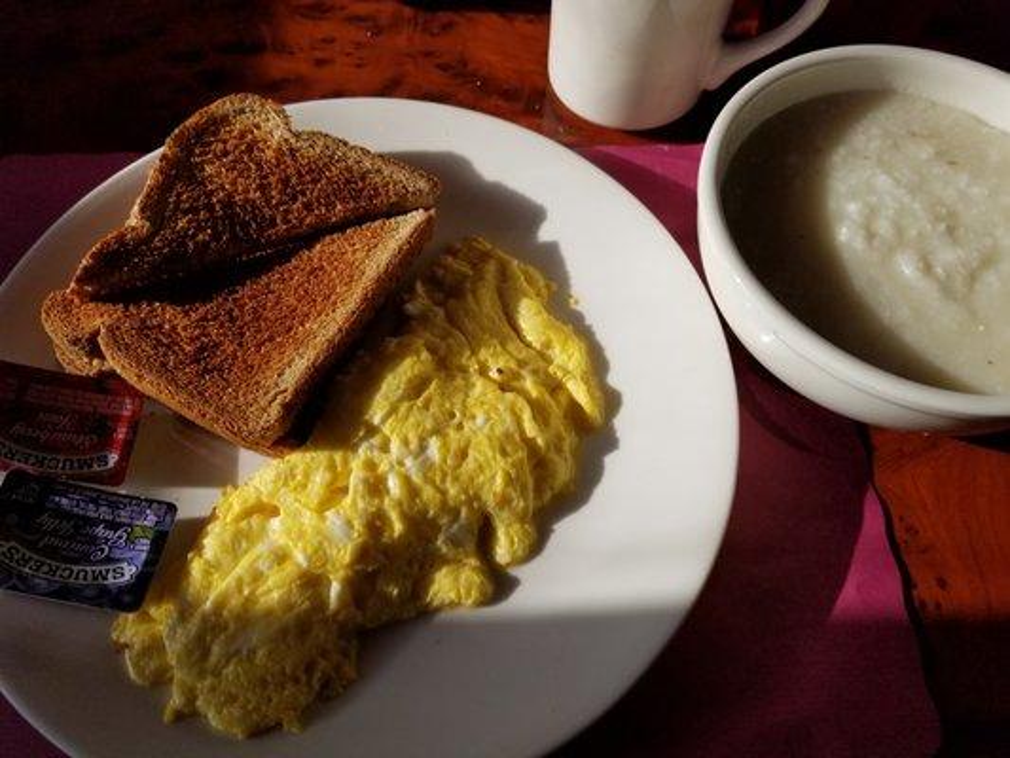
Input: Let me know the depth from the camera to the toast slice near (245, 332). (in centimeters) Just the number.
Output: 45.6
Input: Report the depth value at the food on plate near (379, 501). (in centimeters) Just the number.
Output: 42.1
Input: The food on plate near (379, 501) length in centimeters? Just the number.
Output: 17.2
